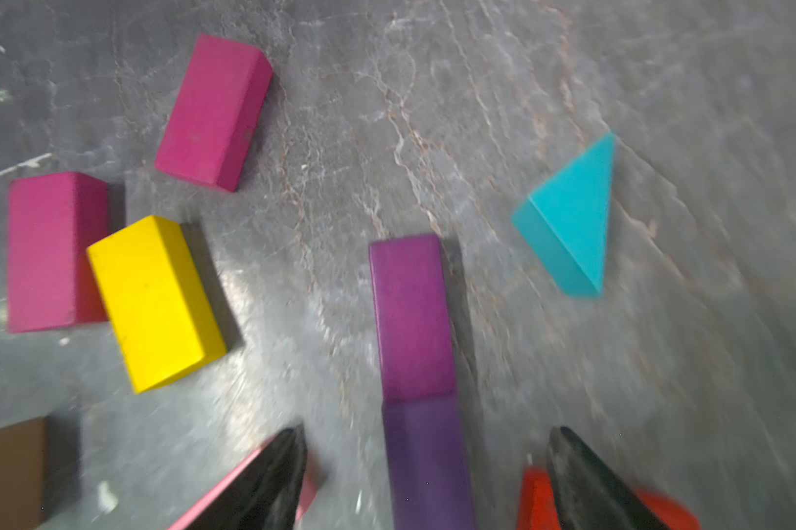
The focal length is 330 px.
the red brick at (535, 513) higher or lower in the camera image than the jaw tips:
Lower.
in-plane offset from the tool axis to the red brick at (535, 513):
Right by 0.04 metres and down by 0.04 metres.
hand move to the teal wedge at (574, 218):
Right by 0.05 metres, up by 0.05 metres and forward by 0.05 metres.
